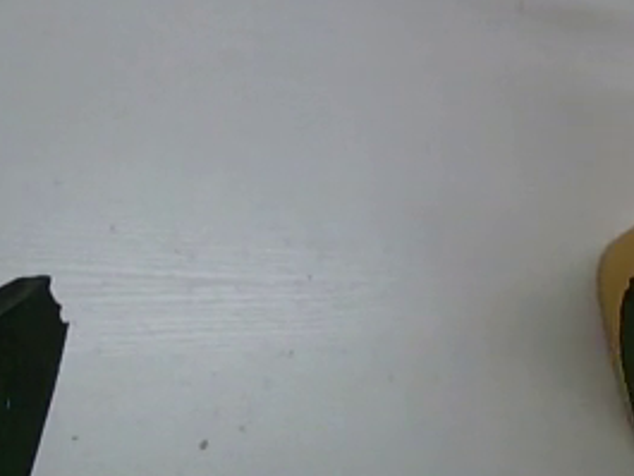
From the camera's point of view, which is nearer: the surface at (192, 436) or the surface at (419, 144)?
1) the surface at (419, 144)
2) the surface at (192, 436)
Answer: 2) the surface at (192, 436)
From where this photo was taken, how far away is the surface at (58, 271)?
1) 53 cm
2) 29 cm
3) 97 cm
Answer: 1) 53 cm
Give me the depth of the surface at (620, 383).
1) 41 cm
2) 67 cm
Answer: 2) 67 cm
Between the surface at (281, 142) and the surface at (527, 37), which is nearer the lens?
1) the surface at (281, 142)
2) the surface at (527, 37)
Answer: 1) the surface at (281, 142)
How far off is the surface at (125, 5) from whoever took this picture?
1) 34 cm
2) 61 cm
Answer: 2) 61 cm
